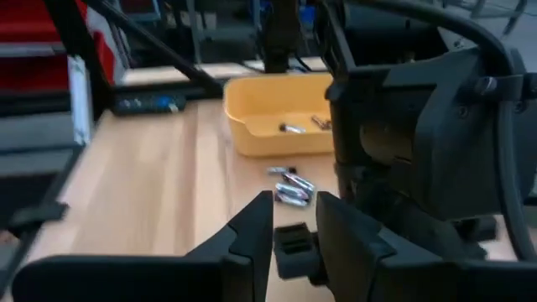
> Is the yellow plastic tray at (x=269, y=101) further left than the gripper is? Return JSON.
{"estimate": true}
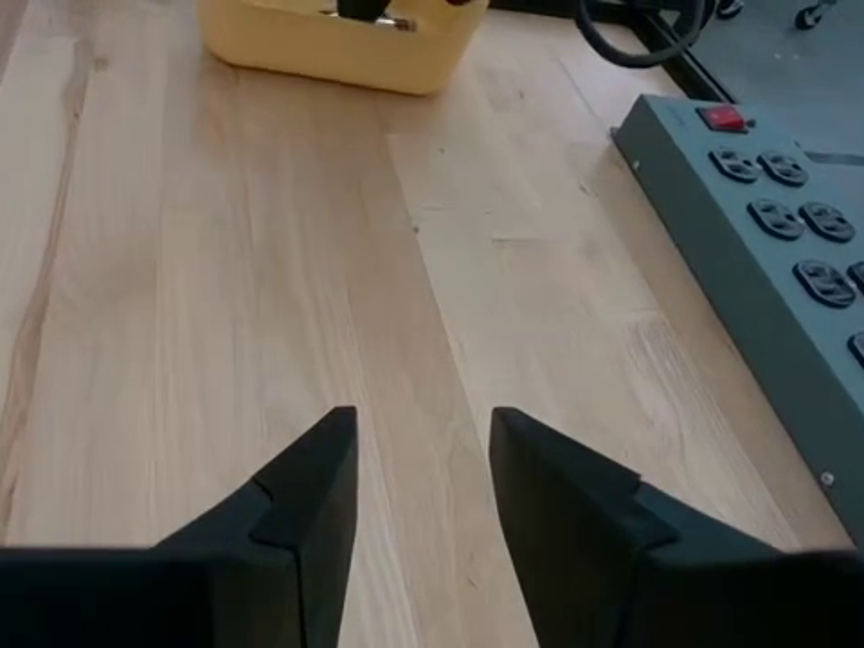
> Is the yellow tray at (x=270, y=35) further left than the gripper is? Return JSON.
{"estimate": true}
